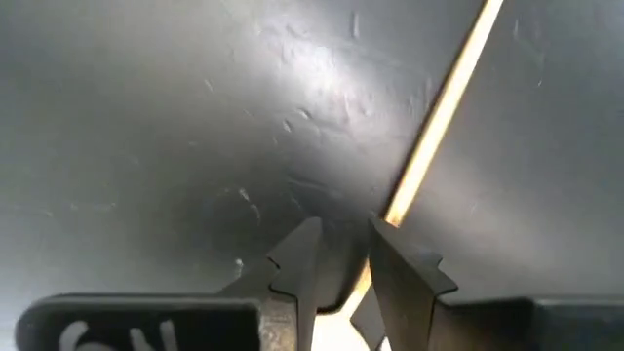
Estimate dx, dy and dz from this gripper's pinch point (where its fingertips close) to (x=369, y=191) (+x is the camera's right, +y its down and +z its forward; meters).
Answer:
(0.010, -0.012, 0.015)

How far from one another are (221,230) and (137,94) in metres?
0.058

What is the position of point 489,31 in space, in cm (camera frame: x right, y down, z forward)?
(7.0, -5.8, 12.6)

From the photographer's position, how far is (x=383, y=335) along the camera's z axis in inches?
5.06

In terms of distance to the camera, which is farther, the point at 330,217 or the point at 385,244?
the point at 330,217

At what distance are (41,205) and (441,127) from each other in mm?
151

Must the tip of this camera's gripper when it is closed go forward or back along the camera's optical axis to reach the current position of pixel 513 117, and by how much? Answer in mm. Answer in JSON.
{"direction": "forward", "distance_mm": 20}

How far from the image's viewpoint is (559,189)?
5.25 inches

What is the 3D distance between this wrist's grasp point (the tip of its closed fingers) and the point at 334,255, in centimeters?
2.0

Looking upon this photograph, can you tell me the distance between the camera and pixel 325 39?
11.9 cm

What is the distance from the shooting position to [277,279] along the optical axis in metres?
0.063

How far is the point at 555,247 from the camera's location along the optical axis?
13.5 centimetres

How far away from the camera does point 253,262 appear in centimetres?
12.1

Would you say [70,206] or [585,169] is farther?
[585,169]

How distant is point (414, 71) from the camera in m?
0.123

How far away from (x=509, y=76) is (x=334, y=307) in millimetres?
118

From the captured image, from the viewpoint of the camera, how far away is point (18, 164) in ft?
0.359

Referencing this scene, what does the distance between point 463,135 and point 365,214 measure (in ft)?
0.168

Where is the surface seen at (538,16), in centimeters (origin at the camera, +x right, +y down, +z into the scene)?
(9.1, -6.6, 12.8)

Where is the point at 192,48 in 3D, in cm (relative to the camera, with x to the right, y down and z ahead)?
(-4.5, -4.6, 11.4)

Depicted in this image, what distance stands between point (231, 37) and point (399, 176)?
0.271 feet

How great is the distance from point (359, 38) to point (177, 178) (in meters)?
0.086

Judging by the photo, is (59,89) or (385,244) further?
(59,89)

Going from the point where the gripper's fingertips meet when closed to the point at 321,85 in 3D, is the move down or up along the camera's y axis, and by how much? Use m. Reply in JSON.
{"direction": "up", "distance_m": 0.053}

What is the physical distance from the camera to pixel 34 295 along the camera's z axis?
4.45 inches

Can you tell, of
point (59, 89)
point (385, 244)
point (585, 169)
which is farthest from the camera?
point (585, 169)

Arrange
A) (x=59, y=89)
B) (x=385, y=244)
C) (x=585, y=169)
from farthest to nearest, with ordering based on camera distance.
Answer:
1. (x=585, y=169)
2. (x=59, y=89)
3. (x=385, y=244)
